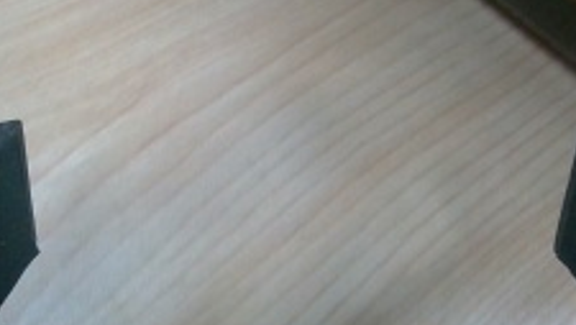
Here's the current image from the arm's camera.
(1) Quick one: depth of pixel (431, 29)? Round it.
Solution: 7 in
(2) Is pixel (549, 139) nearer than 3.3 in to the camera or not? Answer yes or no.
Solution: no
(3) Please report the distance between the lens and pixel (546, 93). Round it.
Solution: 7 in
